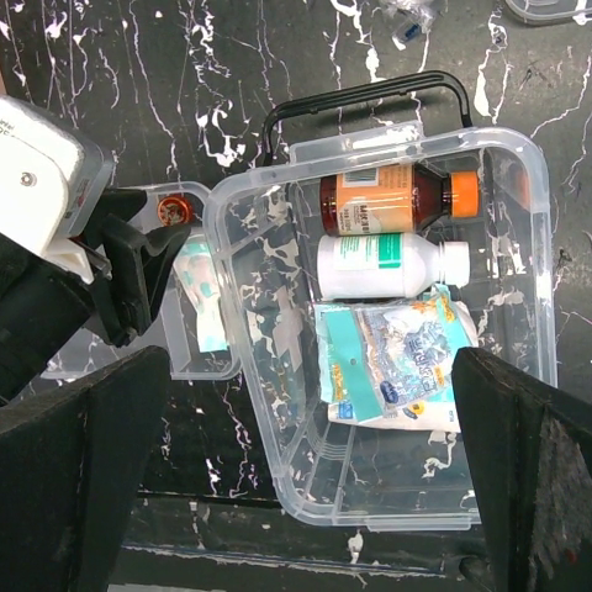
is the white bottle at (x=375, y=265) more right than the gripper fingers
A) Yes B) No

A

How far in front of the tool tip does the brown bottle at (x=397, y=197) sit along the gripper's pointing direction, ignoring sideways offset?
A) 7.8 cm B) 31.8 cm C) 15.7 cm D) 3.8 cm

C

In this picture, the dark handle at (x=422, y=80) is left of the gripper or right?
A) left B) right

B

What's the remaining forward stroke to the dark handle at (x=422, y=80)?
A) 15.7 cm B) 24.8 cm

A

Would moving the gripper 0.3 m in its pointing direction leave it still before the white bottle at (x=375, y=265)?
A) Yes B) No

B

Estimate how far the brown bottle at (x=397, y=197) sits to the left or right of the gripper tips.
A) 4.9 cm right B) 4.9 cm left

A

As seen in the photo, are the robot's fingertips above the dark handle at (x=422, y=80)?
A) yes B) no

B

